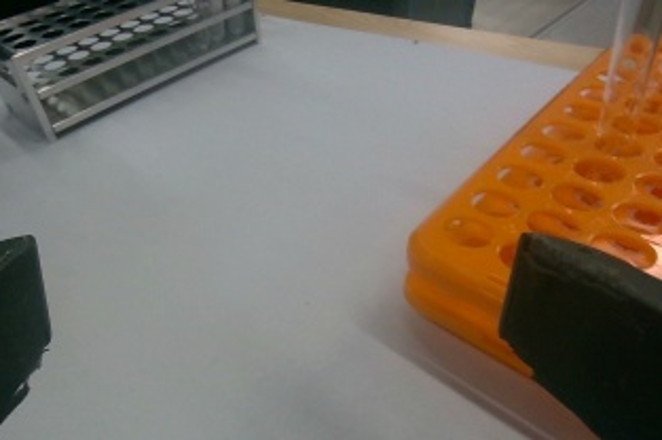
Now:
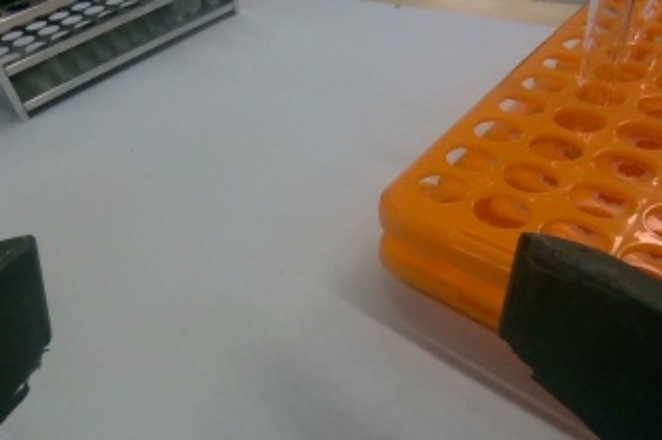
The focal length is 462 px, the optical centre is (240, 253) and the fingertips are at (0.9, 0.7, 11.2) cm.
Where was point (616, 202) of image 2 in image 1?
[634, 249]
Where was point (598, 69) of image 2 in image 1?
[616, 120]
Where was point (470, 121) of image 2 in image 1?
[494, 167]
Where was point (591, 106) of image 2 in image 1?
[609, 157]
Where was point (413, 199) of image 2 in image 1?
[440, 242]
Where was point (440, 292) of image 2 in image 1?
[465, 332]
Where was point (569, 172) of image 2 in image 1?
[591, 222]
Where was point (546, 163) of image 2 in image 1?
[568, 212]
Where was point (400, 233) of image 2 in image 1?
[427, 273]
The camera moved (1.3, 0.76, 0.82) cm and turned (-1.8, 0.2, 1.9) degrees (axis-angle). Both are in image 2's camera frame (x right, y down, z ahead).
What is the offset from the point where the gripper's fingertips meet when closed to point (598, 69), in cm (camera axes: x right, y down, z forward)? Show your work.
Same point in image 1: (616, 120)
Lens distortion: small
Without the rotation = (616, 120) rotated by (1.8, -0.2, -1.9) degrees = (612, 92)
Disparity in y = 92 - 69 = 23 px
Pixels from centre = 92 - 253 = -161 px
Depth = (focal length * move down - pixels from centre * move ahead) / disparity = (462 * 0.76 - (-161) * 0.82) / 23 = (351.12 - (-132.02)) / 23 = 483.14 / 23 = 21.0 cm
Right of the camera ≈ 16.5 cm
Down from the camera ≈ -8.5 cm
Offset = (right, down, depth) - fingertips = (16.5, -8.5, 21.0) - (0.9, 0.7, 11.2) = (15.6, -9.2, 9.8) cm
Between the fingers? no
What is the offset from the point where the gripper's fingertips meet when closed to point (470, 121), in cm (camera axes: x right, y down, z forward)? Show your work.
Same point in image 1: (494, 167)
Lens distortion: small
Without the rotation = (494, 167) rotated by (1.8, -0.2, -1.9) degrees = (490, 144)
Disparity in y = 144 - 121 = 23 px
Pixels from centre = 144 - 253 = -109 px
Depth = (focal length * move down - pixels from centre * move ahead) / disparity = (462 * 0.76 - (-109) * 0.82) / 23 = (351.12 - (-89.38)) / 23 = 440.5 / 23 = 19.2 cm
Right of the camera = (x - centre x) * depth / focal length = (470 - 240) * 19.2 / 462 = 9.6 cm
Down from the camera = (y - centre y) * depth / focal length = (121 - 253) * 19.2 / 462 = -5.5 cm
Offset = (right, down, depth) - fingertips = (9.6, -5.5, 19.2) - (0.9, 0.7, 11.2) = (8.7, -6.2, 8.0) cm
Between the fingers? no
